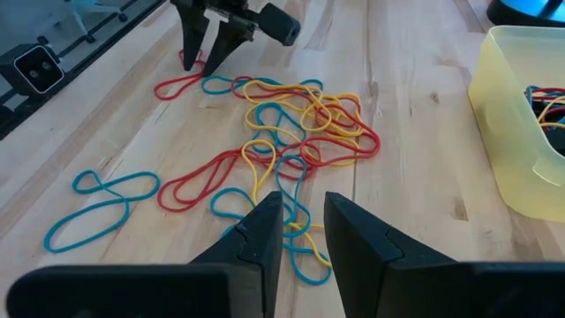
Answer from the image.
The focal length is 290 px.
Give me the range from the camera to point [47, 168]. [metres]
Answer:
0.270 metres, roughly.
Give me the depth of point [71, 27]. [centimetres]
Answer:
Looks like 255.4 centimetres.
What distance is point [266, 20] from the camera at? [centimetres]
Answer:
It's 30.9 centimetres away.
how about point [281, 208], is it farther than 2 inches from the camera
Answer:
yes
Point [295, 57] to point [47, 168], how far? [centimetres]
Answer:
Close to 30.1 centimetres.
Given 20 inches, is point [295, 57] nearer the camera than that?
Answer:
yes
